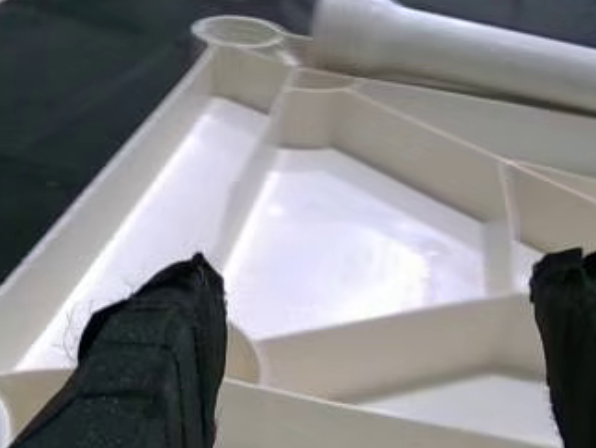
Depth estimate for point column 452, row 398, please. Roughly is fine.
22 centimeters or so.

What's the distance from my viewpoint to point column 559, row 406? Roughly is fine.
9 centimeters or so.

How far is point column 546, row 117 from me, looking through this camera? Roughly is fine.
It's about 33 centimeters away.

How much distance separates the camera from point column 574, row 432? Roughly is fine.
Somewhere near 9 centimeters.

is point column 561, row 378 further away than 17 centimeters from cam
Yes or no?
no

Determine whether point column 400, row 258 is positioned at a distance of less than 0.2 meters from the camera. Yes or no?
no

